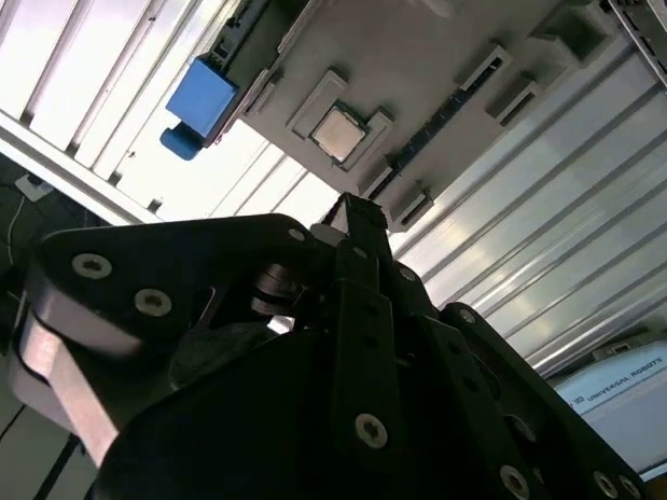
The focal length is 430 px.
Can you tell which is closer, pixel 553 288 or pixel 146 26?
pixel 146 26

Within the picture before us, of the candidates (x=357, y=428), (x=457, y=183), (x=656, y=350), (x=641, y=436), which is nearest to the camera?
(x=357, y=428)

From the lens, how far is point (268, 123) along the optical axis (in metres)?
0.334

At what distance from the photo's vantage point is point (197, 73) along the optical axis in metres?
0.175

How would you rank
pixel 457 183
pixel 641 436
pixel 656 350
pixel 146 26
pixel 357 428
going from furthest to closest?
pixel 641 436, pixel 656 350, pixel 457 183, pixel 146 26, pixel 357 428

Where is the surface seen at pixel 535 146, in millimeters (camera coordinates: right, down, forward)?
(167, -86, 352)

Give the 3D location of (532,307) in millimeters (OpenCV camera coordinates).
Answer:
(204, 59, 439)

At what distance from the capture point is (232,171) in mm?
365

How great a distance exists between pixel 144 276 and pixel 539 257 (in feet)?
1.316

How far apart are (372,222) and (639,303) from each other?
413 mm

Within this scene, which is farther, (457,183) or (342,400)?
(457,183)

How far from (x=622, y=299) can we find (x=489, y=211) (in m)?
0.181

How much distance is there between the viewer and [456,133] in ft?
1.110

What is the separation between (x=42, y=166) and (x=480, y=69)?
363mm

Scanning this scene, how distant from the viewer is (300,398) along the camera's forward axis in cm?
7.6

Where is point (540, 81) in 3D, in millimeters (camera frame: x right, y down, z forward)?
(155, -126, 317)

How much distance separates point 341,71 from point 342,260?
9.35 inches

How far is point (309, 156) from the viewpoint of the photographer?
34.8 cm

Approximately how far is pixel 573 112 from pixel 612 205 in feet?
0.325

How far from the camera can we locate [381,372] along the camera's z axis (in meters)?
0.081

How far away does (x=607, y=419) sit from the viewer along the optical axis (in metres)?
0.472

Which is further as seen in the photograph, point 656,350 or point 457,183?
point 656,350

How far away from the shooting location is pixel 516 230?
1.288 feet
